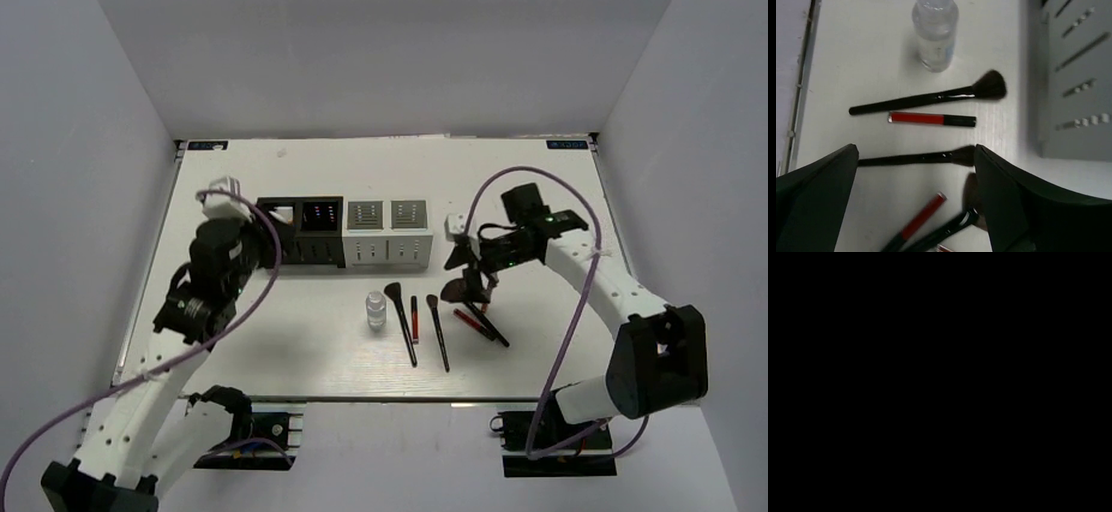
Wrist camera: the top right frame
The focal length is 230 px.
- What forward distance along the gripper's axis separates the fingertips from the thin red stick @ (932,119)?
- 3.8 in
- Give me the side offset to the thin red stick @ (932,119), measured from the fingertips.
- right by 0.6 in
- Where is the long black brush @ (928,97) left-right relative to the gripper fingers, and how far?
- right by 0.4 in
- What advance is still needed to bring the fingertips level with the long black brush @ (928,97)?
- 4.7 in
